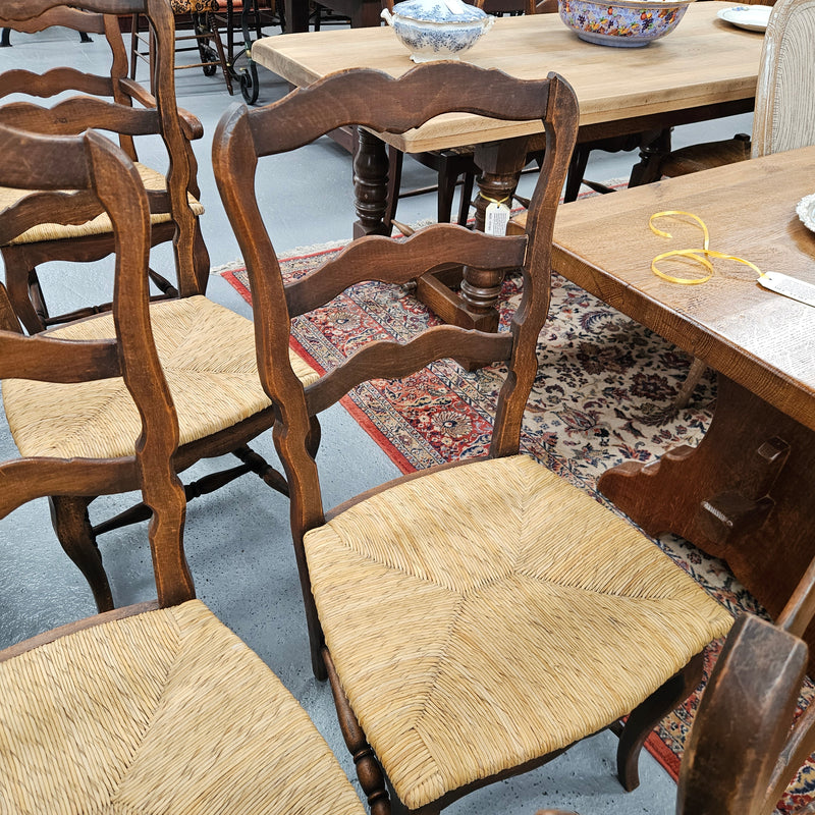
Estimate the real-world distance between the chair leg located at (x=653, y=718) and pixel (x=534, y=683). (in centimetres)
Answer: Just about 28 centimetres.
Less than 80 centimetres from the camera: is that where the yellow ribbon located at (x=691, y=252) is?
Answer: No
distance camera the turned table leg located at (x=470, y=277)
(in centimetres)
Answer: About 248 centimetres from the camera.
